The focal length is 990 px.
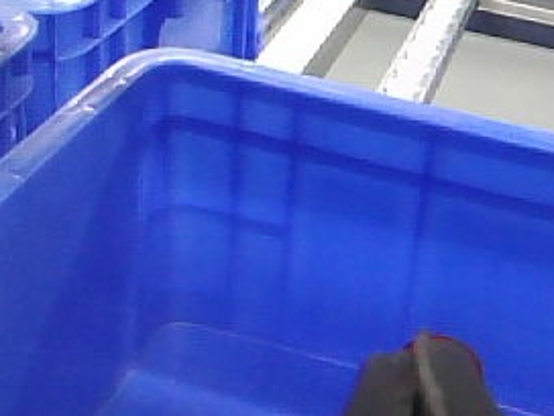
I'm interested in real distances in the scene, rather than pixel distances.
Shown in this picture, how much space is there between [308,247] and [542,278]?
10.7cm

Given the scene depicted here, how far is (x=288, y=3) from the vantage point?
86.2cm

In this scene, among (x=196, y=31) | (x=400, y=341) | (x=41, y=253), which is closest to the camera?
(x=41, y=253)

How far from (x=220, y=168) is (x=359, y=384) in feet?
1.15

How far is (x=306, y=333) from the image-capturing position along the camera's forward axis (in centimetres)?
48.5

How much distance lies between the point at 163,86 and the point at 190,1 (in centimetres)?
15.8

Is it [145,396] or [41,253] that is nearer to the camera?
[41,253]

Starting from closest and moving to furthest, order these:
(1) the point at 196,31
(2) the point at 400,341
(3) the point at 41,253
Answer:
(3) the point at 41,253, (2) the point at 400,341, (1) the point at 196,31

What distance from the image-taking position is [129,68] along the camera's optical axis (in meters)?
0.42

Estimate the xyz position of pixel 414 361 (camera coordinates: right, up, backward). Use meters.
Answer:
(0.015, -0.017, -0.110)

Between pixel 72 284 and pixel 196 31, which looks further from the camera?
pixel 196 31

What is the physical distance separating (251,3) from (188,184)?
0.28 meters

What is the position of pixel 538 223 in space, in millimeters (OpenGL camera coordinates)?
(109, -7, -407)

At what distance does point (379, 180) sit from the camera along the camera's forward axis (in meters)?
0.42

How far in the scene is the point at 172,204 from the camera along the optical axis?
0.47 m

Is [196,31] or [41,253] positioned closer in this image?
[41,253]

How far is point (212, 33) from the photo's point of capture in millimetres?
640

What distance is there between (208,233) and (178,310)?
0.05 metres

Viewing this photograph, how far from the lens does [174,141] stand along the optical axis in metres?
0.45

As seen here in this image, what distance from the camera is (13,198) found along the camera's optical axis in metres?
0.36

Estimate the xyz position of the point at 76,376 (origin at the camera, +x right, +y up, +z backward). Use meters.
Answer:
(-0.082, -0.070, -0.438)

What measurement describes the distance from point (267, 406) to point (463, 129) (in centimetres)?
16.3

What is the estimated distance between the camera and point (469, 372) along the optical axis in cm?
10.4
